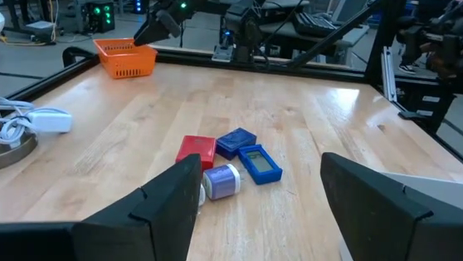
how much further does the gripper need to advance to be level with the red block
The red block: 22.3 cm.
